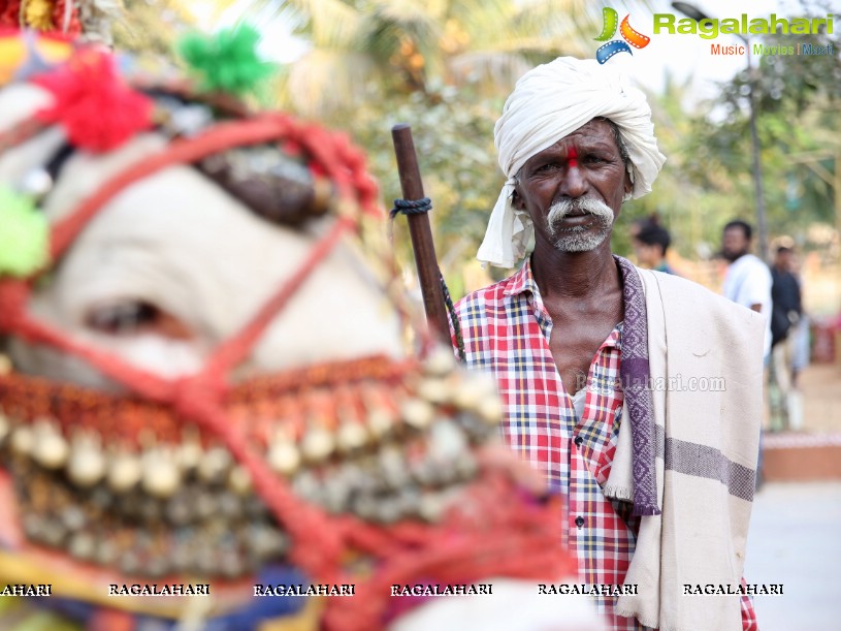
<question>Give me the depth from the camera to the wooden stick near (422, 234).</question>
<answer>From the lens, the wooden stick near (422, 234) is about 74.7in away.</answer>
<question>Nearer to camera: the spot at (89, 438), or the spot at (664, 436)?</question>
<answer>In the comparison between the spot at (89, 438) and the spot at (664, 436), the closer to the camera is the spot at (89, 438).</answer>
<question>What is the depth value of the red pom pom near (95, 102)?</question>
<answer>Measured from the camera, the red pom pom near (95, 102) is 46.4in away.</answer>
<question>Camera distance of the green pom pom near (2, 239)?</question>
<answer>The green pom pom near (2, 239) has a depth from the camera of 44.9in.</answer>
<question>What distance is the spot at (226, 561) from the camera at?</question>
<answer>The spot at (226, 561) appears at a camera distance of 44.0in.</answer>
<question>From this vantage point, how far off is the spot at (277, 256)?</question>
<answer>The spot at (277, 256) is at a depth of 46.3in.</answer>
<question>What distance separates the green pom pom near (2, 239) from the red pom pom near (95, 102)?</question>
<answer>A straight line from the green pom pom near (2, 239) to the red pom pom near (95, 102) would be 5.1in long.</answer>
